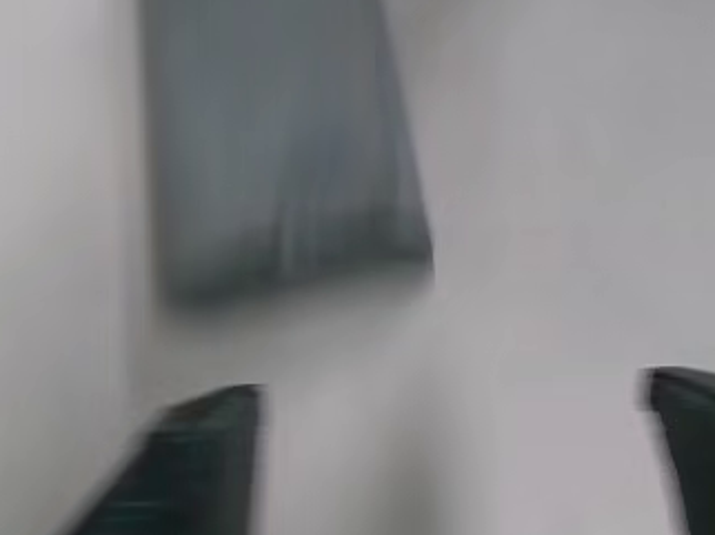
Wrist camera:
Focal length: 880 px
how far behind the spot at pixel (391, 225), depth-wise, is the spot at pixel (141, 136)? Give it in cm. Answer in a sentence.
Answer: From the viewpoint, the spot at pixel (141, 136) is farther than the spot at pixel (391, 225) by approximately 3.8 cm.
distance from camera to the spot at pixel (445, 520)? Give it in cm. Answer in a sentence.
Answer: In camera coordinates, the spot at pixel (445, 520) has a depth of 17.4 cm.
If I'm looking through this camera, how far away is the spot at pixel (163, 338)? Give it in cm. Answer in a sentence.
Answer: From the viewpoint of this photo, the spot at pixel (163, 338) is 20.3 cm away.
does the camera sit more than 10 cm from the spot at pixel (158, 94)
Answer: Yep
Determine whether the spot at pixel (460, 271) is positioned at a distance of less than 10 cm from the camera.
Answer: Nope
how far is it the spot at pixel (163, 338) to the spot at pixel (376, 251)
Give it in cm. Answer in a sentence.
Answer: The real-world distance between the spot at pixel (163, 338) and the spot at pixel (376, 251) is approximately 5.5 cm.
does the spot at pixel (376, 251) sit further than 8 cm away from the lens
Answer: Yep
